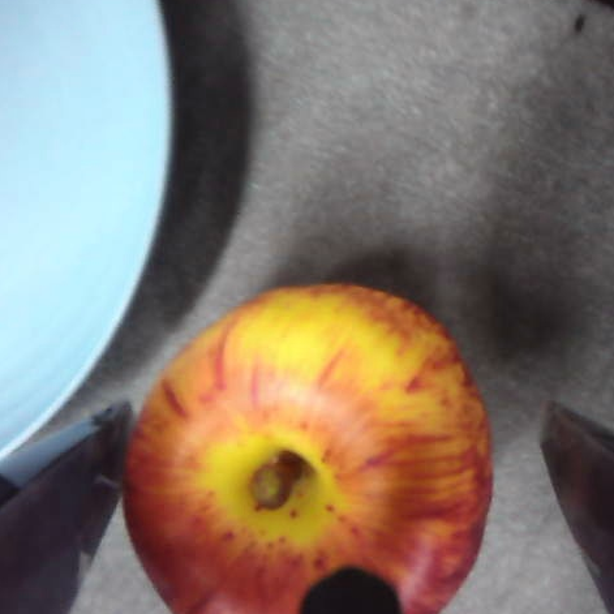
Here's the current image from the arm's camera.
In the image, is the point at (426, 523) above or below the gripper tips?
In the image, the point at (426, 523) is below the gripper tips.
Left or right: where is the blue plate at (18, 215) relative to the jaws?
Left.
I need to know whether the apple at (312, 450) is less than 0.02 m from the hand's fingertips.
No.
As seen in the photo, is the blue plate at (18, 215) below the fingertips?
No.
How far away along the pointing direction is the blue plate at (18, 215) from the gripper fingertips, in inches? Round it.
Around 2 in forward.
